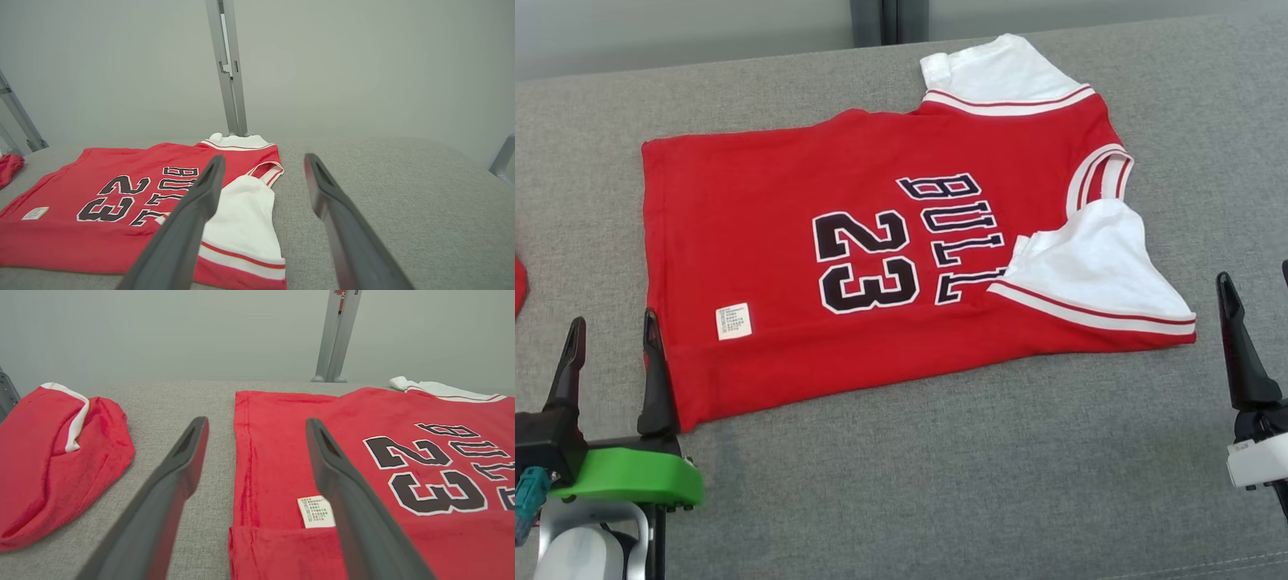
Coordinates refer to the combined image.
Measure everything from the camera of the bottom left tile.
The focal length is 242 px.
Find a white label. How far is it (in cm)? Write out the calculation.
Location: (314, 511)
Opposite edges: (312, 496), (320, 527)
Apparent size = √((320 - 312)² + (527 - 496)²) = 32 px
Physical size ≈ 2.6 cm
Distance = focal length × physical size / apparent size = 242 × 2.6 / 32 = 19.7 cm
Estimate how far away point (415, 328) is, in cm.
63.4
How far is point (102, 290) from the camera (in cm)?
59.9
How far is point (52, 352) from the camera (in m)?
0.693
